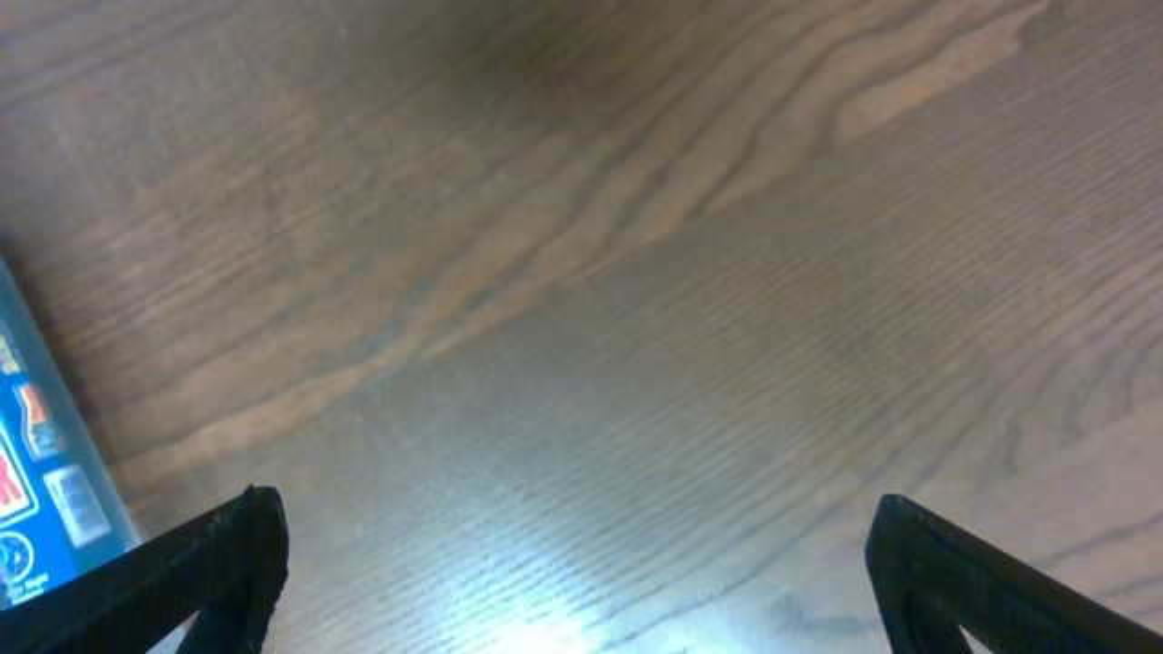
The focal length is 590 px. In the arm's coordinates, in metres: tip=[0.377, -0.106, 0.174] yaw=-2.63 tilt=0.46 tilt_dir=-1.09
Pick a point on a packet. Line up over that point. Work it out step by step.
Packet: pixel (37, 456)
Going straight down, the gripper lands at: (571, 408)
Error right in the image ≈ -0.231 m
Error up in the image ≈ -0.019 m
Image right, in the arm's axes = (cos(yaw), sin(yaw)) = (cos(-2.63), sin(-2.63)) = (-0.872, -0.490)
Image up, in the arm's axes = (-sin(yaw), cos(yaw)) = (0.490, -0.872)
Move = error right × image right + error up × image up = -0.231 × (-0.872, -0.490) + (-0.019) × (0.490, -0.872) = (0.192, 0.130) m
Goal = tip + move = (0.377, -0.106) + (0.192, 0.130) = (0.569, 0.024) m
Length of the move = √(0.192² + 0.130²) = 0.232 m
Lined up before the move (within 0.02 m)? 0.232 ≥ 0.02, so no
